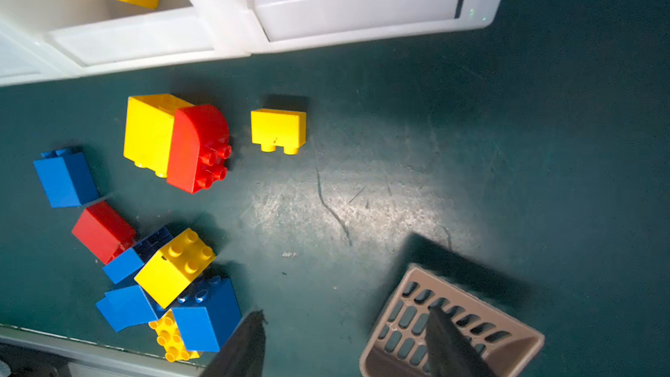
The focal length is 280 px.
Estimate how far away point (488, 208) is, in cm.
17.5
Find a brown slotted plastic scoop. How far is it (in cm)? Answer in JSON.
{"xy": [393, 361], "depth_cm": 21.3}
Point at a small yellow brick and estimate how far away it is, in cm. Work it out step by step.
Pixel: (183, 257)
Edges: (158, 250), (190, 282)
Apparent size = sqrt((190 - 158)^2 + (282 - 250)^2) = 45 px
Actual size: about 3.1 cm
Depth = focal length * actual size / apparent size = 280 * 3.1 / 45 = 19.3 cm
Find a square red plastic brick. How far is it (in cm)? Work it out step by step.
Pixel: (102, 230)
Edges: (88, 248), (119, 216)
Apparent size = sqrt((119 - 88)^2 + (248 - 216)^2) = 45 px
Actual size: about 3.5 cm
Depth = focal length * actual size / apparent size = 280 * 3.5 / 45 = 21.8 cm
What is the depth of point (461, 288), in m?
0.192
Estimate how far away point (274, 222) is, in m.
0.207
